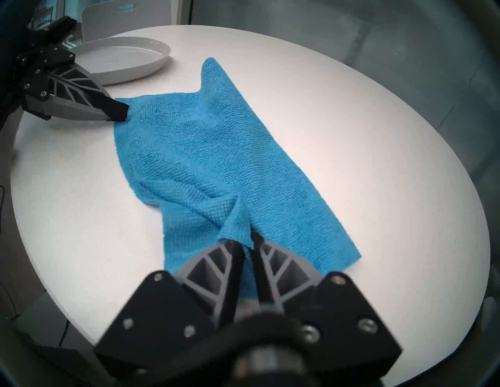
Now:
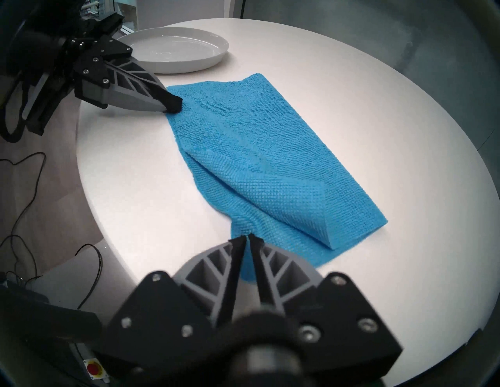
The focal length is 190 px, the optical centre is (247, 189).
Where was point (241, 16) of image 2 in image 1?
[189, 23]
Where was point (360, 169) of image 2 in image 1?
[320, 165]
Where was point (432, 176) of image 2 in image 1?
[393, 161]
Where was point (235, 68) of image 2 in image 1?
[178, 73]
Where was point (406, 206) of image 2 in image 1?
[372, 195]
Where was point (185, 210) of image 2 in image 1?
[127, 238]
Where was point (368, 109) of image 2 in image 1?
[321, 104]
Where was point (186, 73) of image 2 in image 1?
[127, 82]
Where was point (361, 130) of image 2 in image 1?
[316, 125]
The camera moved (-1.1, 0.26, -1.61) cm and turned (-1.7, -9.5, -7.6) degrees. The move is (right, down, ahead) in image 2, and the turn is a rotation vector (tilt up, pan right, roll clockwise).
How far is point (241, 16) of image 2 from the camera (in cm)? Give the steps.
Match in image 1: (189, 23)
Lens distortion: too large to triangulate
Depth by eye ≈ 98.7 cm
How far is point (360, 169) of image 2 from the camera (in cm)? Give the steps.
Match in image 1: (320, 165)
Lens distortion: too large to triangulate
Depth by eye ≈ 19.3 cm
